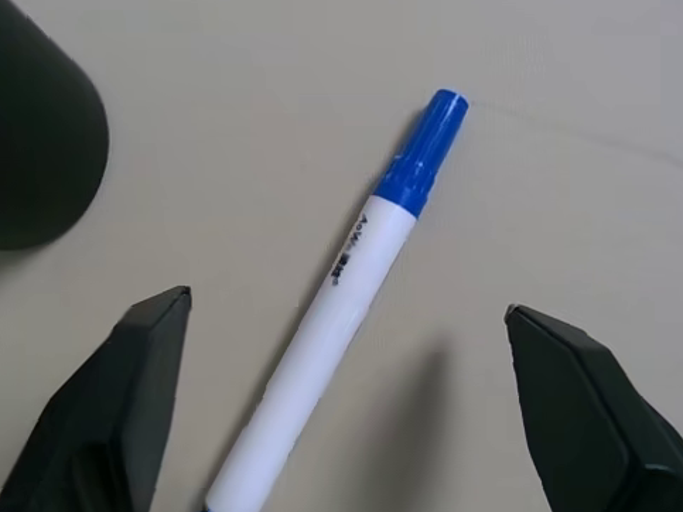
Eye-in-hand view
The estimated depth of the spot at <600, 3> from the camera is 159mm.
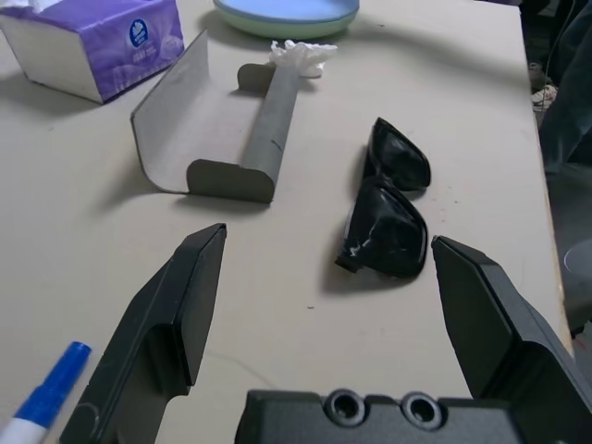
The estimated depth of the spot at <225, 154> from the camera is 290mm.
